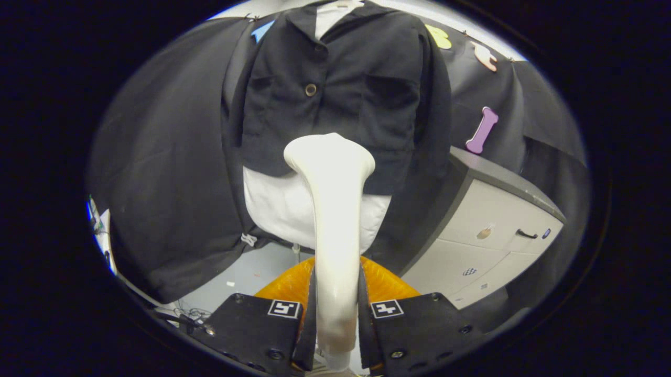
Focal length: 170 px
point (464, 142) depth (from camera):
62 centimeters
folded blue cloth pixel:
not in view
pixel of the garment steamer:
(333, 209)
